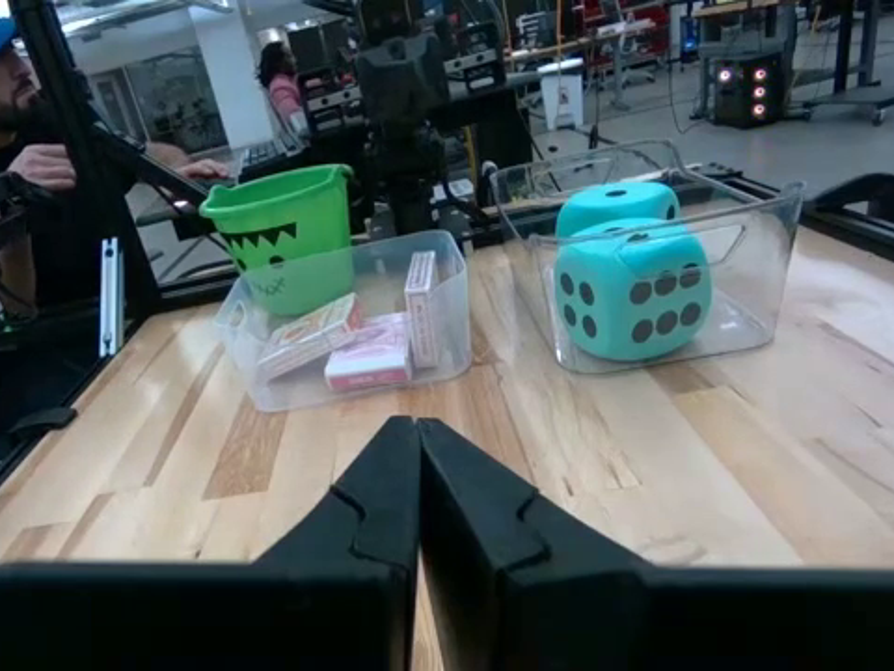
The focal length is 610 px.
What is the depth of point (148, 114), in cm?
432.5
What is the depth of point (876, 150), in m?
3.365
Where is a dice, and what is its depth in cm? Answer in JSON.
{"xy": [630, 273], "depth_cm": 39.8}
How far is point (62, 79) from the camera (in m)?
0.683
